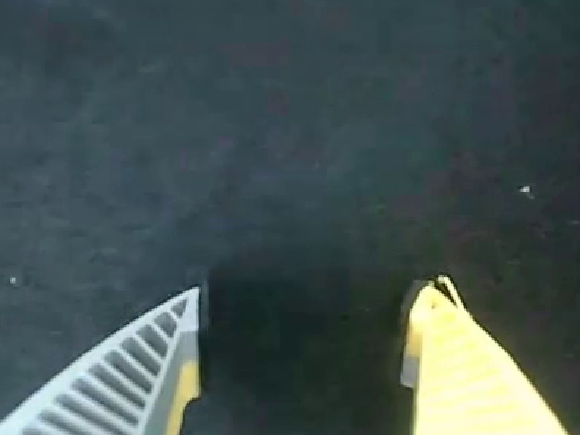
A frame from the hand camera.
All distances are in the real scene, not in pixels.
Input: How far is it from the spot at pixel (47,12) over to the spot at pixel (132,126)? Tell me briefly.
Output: About 31 millimeters, straight-line.
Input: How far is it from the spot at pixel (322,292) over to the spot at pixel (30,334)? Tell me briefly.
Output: About 74 millimeters, straight-line.
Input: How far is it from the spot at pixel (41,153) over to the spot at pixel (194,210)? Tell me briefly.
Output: About 38 millimeters, straight-line.
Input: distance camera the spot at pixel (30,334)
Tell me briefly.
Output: 162 millimeters, roughly.
